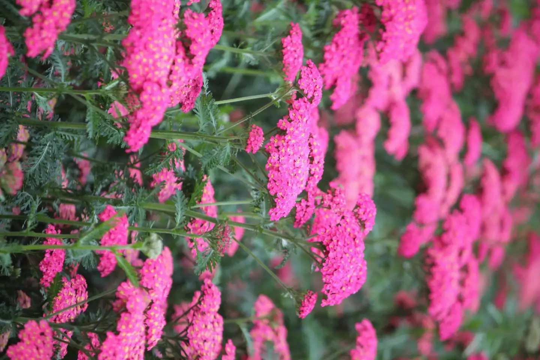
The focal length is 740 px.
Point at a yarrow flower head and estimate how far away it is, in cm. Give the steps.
Location: (289, 158)
Edges: (278, 218), (300, 99)
Size in the image = √((300 − 278)² + (218 − 99)²) = 121 px
Real size ≈ 5.8 cm
Depth = focal length × real size / size in the image = 740 × 5.8 / 121 = 35.5 cm
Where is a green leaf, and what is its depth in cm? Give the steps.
Location: (206, 109)
Edges: (203, 72), (208, 133)
Size in the image = √((208 − 203)² + (133 − 72)²) = 61 px
Real size ≈ 2.9 cm
Depth = focal length × real size / size in the image = 740 × 2.9 / 61 = 35.2 cm
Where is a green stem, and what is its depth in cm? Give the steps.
Location: (153, 134)
Edges: (17, 121), (237, 137)
Size in the image = √((237 − 17)² + (137 − 121)²) = 221 px
Real size ≈ 10.4 cm
Depth = focal length × real size / size in the image = 740 × 10.4 / 221 = 34.8 cm
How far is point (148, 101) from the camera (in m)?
0.309
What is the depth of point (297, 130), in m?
0.353
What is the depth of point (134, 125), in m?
0.312
